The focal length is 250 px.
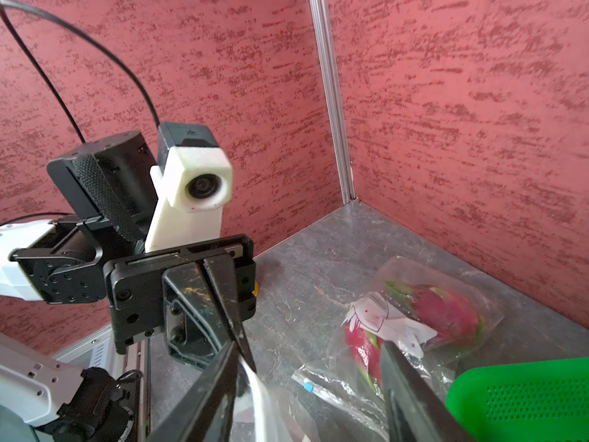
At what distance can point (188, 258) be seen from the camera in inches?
6.86

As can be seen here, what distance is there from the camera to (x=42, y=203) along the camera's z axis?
0.556 meters

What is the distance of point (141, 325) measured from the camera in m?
0.175

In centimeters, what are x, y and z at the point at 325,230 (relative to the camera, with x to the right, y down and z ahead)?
(10.1, 2.8, 79.2)

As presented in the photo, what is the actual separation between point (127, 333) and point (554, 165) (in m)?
0.546

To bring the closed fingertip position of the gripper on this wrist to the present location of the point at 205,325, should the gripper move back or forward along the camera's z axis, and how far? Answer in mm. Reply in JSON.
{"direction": "forward", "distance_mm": 49}

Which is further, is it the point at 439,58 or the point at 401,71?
the point at 401,71

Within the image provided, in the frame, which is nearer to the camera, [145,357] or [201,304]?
[201,304]

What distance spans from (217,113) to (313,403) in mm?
628

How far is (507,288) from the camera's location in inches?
19.02

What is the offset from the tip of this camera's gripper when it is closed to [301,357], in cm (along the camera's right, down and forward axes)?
(0.9, 20.7, 40.8)

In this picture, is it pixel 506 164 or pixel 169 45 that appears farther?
pixel 169 45

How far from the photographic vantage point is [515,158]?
0.387 m

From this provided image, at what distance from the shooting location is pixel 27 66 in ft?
1.538

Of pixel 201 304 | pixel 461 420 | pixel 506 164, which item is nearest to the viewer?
pixel 201 304

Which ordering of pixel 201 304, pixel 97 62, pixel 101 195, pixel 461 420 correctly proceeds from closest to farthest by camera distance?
1. pixel 201 304
2. pixel 101 195
3. pixel 461 420
4. pixel 97 62

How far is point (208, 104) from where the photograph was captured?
0.618 m

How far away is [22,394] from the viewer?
1.146 ft

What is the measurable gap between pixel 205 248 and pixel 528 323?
565 mm

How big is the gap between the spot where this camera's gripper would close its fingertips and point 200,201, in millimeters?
104

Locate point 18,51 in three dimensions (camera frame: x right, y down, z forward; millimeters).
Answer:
(-483, -278, 457)

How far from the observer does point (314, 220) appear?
918 mm

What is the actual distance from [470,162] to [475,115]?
0.277 feet

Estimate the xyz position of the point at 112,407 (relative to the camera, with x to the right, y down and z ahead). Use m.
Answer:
(-0.324, 0.310, 0.466)

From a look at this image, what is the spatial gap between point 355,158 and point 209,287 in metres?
0.732

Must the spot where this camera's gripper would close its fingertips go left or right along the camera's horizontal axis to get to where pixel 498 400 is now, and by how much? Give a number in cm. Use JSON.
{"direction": "right", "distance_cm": 26.4}

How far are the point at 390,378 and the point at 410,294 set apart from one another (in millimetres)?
427
